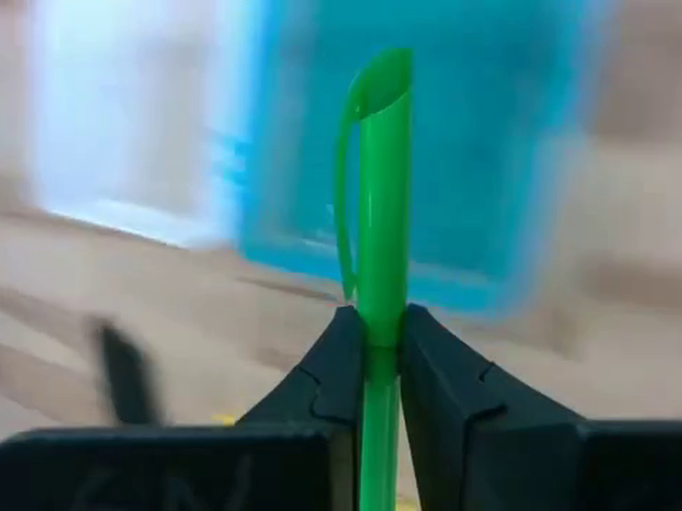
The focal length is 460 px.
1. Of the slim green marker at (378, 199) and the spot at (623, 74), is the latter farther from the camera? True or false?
true
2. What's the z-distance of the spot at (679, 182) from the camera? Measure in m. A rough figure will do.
Around 0.18 meters.
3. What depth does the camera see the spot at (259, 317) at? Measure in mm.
257 millimeters.
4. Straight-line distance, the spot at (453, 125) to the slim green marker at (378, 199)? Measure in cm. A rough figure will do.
About 13 centimeters apart.
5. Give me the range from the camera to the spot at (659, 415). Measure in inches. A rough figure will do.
That's 7 inches.
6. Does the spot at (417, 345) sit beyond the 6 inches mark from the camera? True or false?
false
